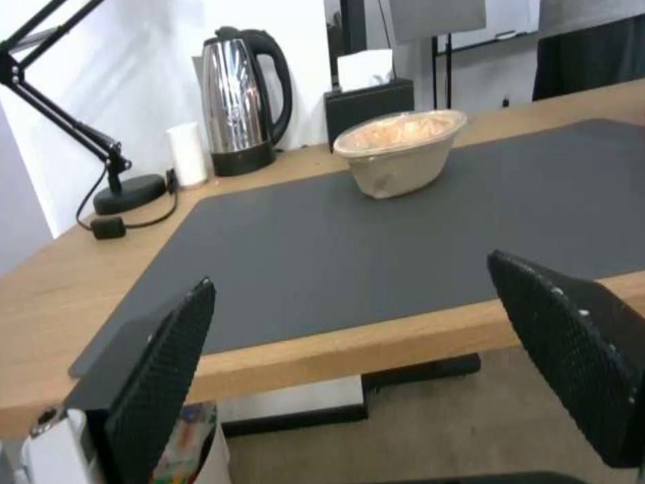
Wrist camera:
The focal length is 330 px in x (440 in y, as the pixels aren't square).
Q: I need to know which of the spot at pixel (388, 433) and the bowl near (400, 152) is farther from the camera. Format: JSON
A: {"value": "spot at pixel (388, 433)"}
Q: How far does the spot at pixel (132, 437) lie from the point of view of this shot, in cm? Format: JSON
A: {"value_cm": 7.3}
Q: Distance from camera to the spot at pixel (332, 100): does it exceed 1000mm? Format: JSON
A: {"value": false}
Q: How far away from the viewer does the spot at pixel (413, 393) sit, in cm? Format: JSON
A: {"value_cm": 131.8}
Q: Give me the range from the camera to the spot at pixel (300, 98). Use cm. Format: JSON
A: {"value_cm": 85.1}
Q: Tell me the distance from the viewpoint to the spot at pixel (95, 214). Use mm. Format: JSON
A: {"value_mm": 683}
